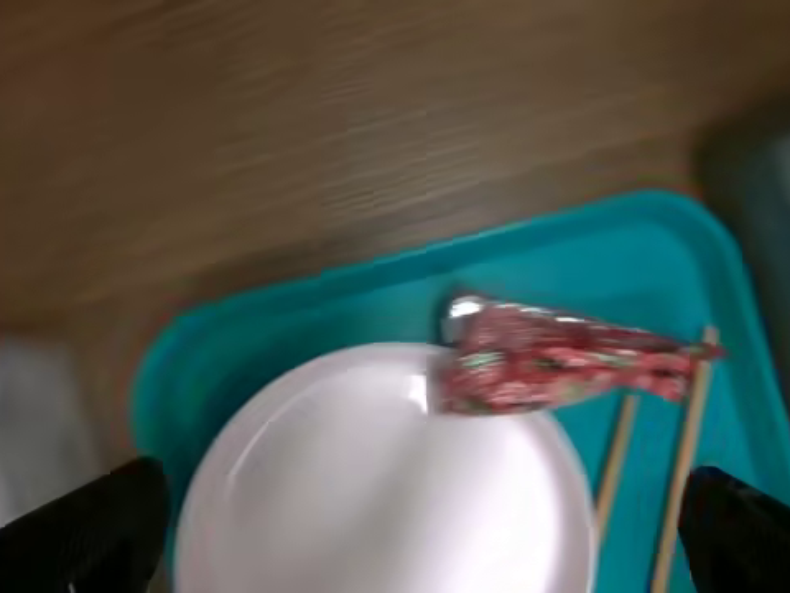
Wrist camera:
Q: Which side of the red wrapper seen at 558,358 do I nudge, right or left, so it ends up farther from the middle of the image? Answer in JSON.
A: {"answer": "left"}
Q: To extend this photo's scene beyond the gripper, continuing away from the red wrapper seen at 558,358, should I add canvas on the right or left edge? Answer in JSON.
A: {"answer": "left"}
